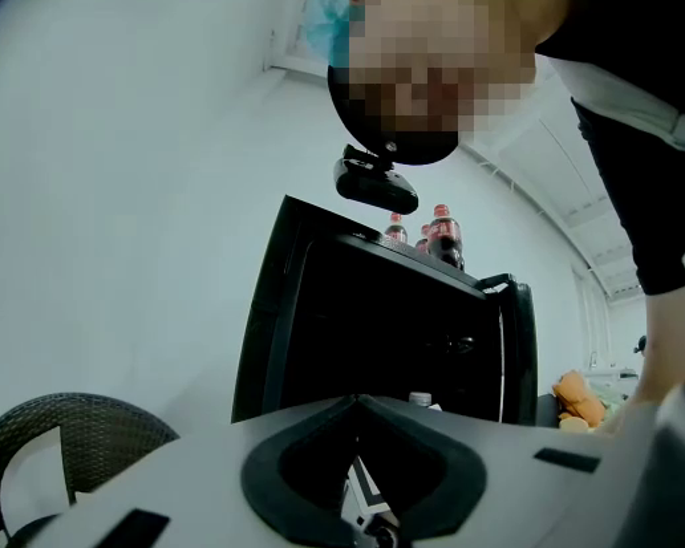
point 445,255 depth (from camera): 12.0 inches
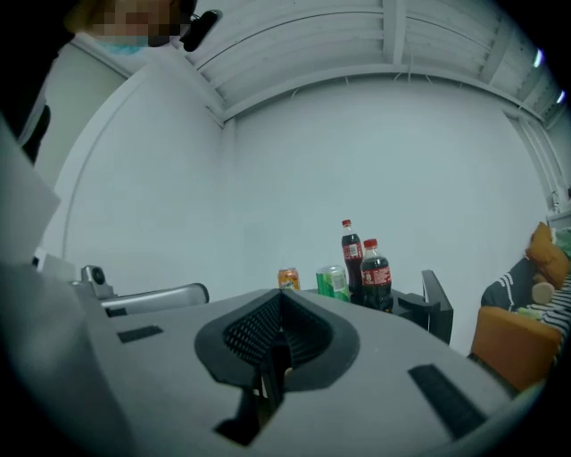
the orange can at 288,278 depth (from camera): 14.6 inches
